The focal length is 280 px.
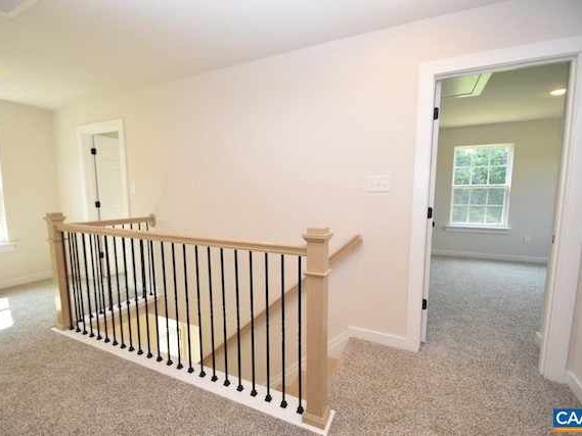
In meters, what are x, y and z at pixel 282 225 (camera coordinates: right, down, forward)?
(-0.08, 0.06, 2.54)

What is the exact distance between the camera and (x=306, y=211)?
243 centimetres

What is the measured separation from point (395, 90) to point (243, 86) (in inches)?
53.9

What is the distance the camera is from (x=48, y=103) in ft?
11.9

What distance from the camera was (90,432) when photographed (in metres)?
1.37

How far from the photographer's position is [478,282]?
3.74 metres

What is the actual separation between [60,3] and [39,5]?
5.9 inches

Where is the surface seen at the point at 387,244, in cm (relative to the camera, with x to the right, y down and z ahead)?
(73, 20, 213)

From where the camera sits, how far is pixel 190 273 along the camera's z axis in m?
3.18

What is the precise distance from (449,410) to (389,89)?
2.06m

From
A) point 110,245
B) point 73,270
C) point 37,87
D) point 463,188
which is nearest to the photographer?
point 73,270

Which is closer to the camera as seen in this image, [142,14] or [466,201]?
[142,14]

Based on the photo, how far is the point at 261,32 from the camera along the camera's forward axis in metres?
2.06

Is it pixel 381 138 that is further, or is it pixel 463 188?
pixel 463 188

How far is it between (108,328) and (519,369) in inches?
143

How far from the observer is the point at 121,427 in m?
1.40

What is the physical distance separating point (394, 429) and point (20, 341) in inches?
111

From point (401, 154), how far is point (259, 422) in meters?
1.90

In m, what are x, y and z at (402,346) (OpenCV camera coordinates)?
(0.84, 0.97, 2.12)

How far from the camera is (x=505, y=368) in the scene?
1.89 m

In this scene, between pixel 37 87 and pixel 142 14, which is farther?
pixel 37 87

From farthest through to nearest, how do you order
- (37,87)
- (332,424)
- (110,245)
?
(110,245), (37,87), (332,424)

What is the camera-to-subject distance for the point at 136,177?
11.0ft
